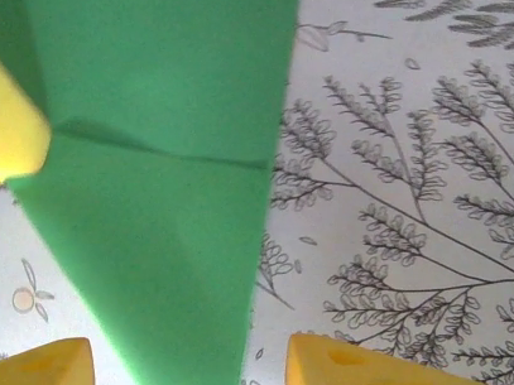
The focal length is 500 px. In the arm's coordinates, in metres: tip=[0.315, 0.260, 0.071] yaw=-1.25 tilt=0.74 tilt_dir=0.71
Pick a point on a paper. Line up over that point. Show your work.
Paper: pixel (155, 59)
Going straight down, the gripper lands at: (249, 334)
Gap right in the image: about -0.027 m
Gap up in the image: about 0.088 m
Image right, in the arm's axes = (cos(yaw), sin(yaw)) = (cos(-1.25), sin(-1.25)) = (0.315, -0.949)
Image up, in the arm's axes = (-sin(yaw), cos(yaw)) = (0.949, 0.315)
Move = gap right * image right + gap up * image up = -0.027 * (0.315, -0.949) + 0.088 * (0.949, 0.315) = (0.075, 0.053) m
New position = tip + move = (0.315, 0.260) + (0.075, 0.053) = (0.390, 0.313) m
Distance to move = sqrt(0.075^2 + 0.053^2) = 0.092 m
Already lined up (within 0.02 m)? 0.092 >= 0.02, so no
